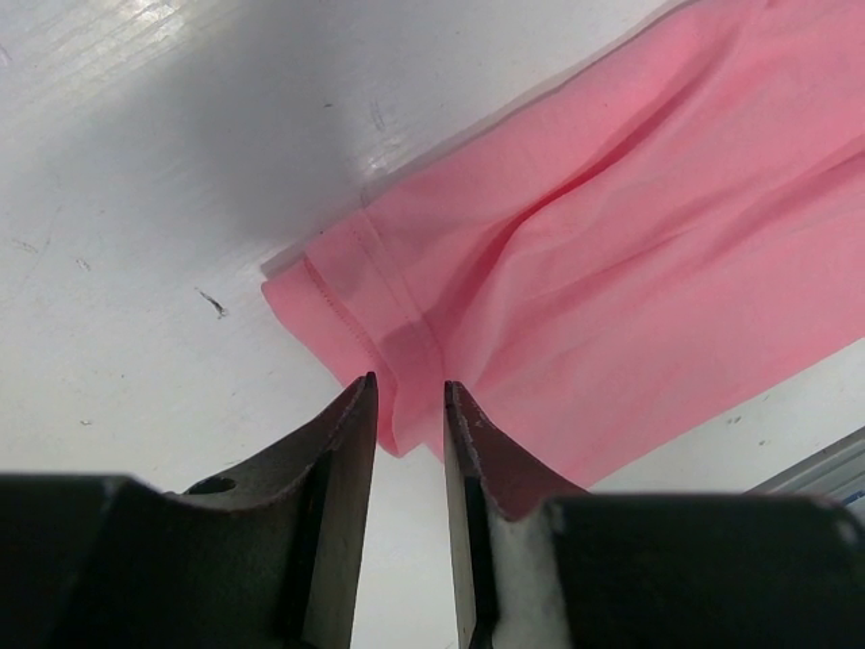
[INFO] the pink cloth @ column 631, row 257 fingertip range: 12 centimeters.
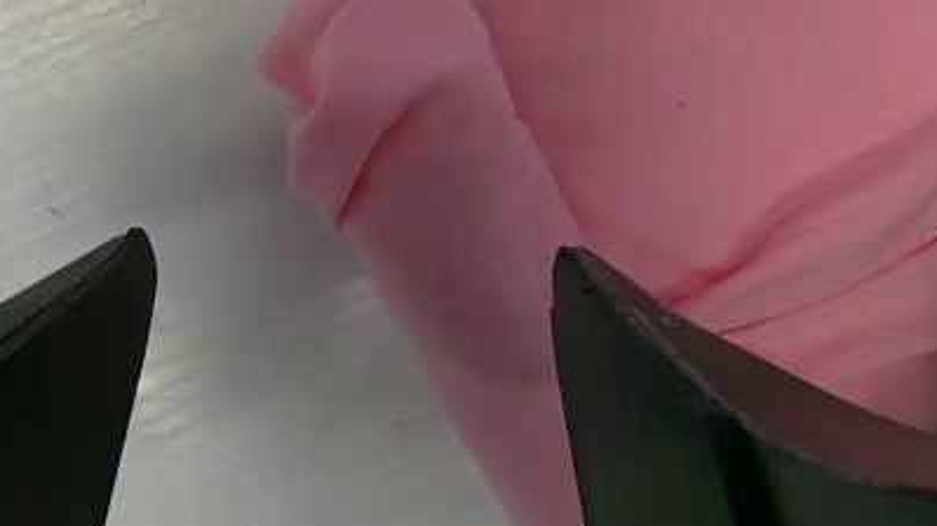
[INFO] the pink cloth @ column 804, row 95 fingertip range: 13 centimeters.
